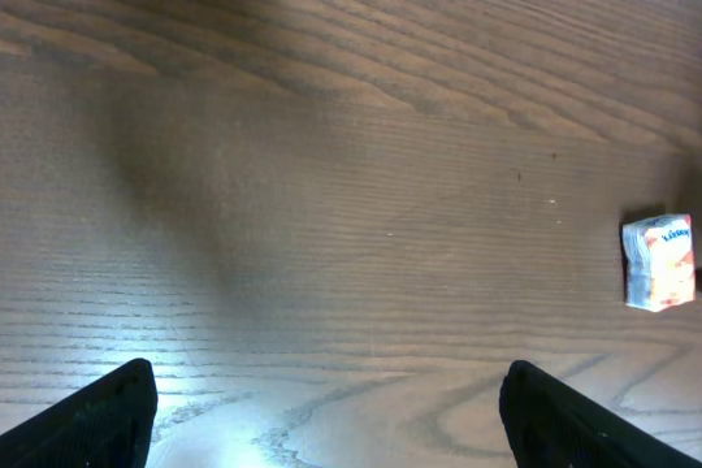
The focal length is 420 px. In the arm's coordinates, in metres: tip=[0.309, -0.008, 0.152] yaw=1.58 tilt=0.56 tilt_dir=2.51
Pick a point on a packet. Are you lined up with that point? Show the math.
Packet: at (655, 235)
Where the gripper would land: (225, 285)
Gap right in the image ≈ 0.334 m
Gap up in the image ≈ 0.032 m
Image right, in the arm's axes = (cos(yaw), sin(yaw)) = (cos(1.58), sin(1.58)) = (-0.009, 1.000)
Image up, in the arm's axes = (-sin(yaw), cos(yaw)) = (-1.000, -0.009)
Move = gap right × image right + gap up × image up = 0.334 × (-0.009, 1.000) + 0.032 × (-1.000, -0.009) = (-0.035, 0.334) m
Goal = tip + move = (0.309, -0.008) + (-0.035, 0.334) = (0.274, 0.326) m
Length of the move = √((-0.035)² + 0.334²) = 0.336 m
Lined up (within 0.02 m)? 0.336 ≥ 0.02, so no
